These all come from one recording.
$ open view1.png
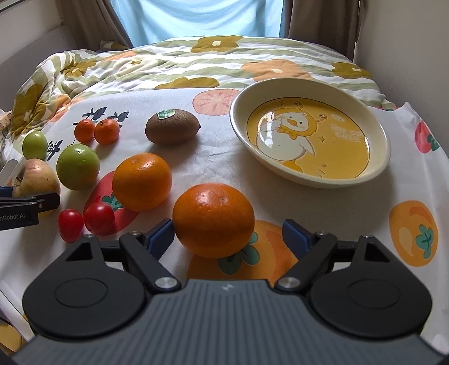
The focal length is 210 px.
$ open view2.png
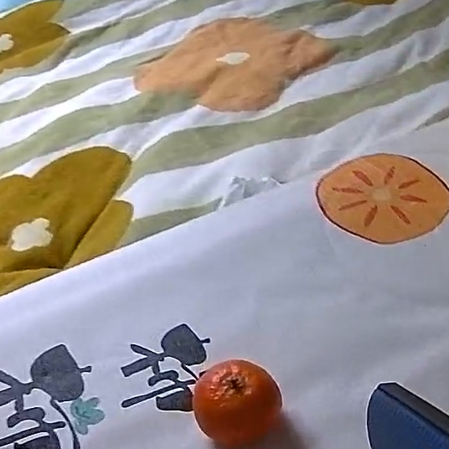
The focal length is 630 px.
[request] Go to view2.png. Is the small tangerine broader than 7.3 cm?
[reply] no
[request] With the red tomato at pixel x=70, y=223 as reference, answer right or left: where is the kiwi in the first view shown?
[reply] right
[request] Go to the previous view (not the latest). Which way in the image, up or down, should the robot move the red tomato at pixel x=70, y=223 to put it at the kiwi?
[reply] up
